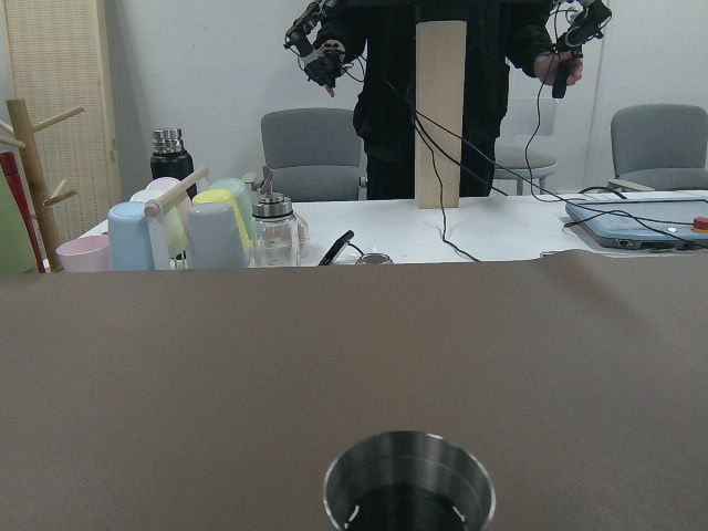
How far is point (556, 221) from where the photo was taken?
1076 mm

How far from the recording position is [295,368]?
16.08 inches

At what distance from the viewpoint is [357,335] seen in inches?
17.87

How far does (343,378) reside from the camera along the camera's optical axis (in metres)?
0.394

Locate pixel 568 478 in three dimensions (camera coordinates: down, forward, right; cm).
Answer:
(12.2, 29.7, 12.3)

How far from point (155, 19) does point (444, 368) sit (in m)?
2.313

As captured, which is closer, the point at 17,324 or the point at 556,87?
the point at 17,324

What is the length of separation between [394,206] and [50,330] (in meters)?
0.866

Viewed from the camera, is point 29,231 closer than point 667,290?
No

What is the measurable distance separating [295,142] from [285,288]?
179.6cm

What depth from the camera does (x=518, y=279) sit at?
0.558 meters

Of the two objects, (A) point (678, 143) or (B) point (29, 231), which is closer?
(B) point (29, 231)

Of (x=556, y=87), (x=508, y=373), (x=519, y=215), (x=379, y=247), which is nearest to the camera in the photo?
(x=508, y=373)

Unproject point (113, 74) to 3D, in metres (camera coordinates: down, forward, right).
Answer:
(-0.853, 2.258, -1.061)

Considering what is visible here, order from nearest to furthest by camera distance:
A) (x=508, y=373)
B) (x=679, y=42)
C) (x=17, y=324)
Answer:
(x=508, y=373) < (x=17, y=324) < (x=679, y=42)

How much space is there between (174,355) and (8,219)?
37.4 cm

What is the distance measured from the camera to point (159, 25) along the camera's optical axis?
7.222ft

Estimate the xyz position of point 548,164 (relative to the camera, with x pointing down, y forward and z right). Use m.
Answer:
(-0.375, 1.851, 0.696)

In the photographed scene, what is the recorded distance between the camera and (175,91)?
2304mm

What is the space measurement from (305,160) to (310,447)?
6.719 feet

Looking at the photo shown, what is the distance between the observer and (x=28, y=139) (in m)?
0.741

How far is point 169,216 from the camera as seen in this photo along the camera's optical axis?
28.21 inches

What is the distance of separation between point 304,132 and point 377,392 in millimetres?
1990
